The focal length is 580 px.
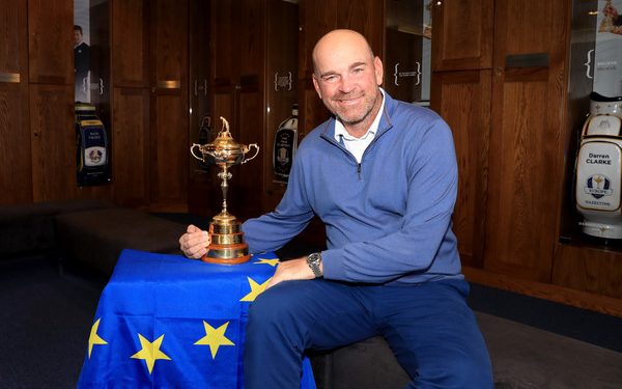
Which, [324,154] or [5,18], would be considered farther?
[5,18]

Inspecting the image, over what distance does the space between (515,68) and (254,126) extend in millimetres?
2710

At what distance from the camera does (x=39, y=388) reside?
223 cm

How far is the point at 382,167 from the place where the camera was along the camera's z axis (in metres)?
1.68

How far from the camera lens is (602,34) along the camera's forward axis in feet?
12.0

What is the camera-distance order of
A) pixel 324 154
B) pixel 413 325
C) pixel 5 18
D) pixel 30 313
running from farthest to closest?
pixel 5 18, pixel 30 313, pixel 324 154, pixel 413 325

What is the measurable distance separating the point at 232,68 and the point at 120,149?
1.59 meters

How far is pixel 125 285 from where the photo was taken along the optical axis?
158cm

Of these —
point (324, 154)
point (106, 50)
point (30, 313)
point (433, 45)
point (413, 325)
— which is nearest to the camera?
point (413, 325)

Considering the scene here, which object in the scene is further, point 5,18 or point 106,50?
point 106,50

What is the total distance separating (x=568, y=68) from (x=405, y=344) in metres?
2.54

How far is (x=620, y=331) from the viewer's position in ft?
9.77

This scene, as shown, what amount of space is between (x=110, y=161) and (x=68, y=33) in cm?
137

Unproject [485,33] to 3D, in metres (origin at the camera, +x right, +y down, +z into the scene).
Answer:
(1.11, -1.02, 3.66)

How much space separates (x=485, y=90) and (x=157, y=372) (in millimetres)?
2846

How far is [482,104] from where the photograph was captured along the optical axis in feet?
12.2

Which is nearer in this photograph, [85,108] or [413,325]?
[413,325]

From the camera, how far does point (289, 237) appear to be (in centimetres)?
196

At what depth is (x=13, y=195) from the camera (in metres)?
5.50

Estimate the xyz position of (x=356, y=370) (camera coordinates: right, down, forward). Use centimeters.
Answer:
(12, 48, 159)

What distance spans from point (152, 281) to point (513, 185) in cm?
267

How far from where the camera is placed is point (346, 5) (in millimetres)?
4500

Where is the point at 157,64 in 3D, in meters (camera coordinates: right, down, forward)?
(-1.71, -1.44, 6.43)
